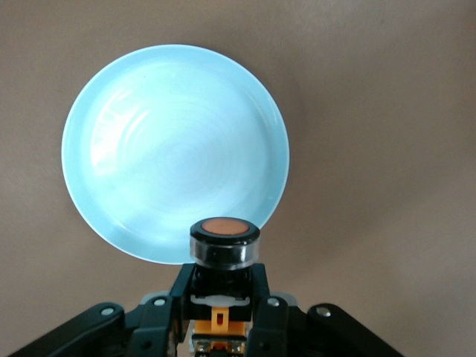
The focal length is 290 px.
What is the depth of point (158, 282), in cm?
28.3
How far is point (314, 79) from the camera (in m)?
0.26
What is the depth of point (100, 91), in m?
0.22
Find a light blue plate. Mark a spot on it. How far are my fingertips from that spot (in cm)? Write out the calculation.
Where the fingertips would meet: at (222, 290), depth ~ 16.4 cm
Light blue plate: at (175, 137), depth ~ 24.6 cm
Forward = object depth - fingertip depth = 24.6 - 16.4 = 8.2 cm
Right of the fingertips ~ -4.5 cm
Down from the fingertips ~ -10.0 cm
Distance = sqrt(forward**2 + right**2 + down**2) = sqrt(8.2**2 + (-4.5)**2 + (-10.0)**2) = 13.7 cm
